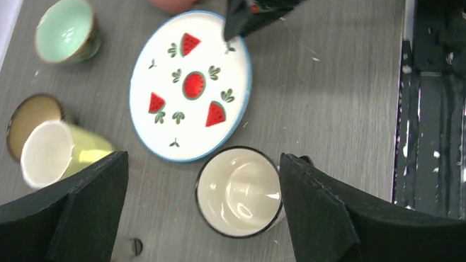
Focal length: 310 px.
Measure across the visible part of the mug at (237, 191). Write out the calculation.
Physical span ≈ 8.6 cm
Opposite edges: (231, 147), (245, 237)
Apparent span = √((245 − 231)² + (237 − 147)²) = 91 px
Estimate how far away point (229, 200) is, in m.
0.338
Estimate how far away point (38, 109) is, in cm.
47.1
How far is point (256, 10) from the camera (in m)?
0.300
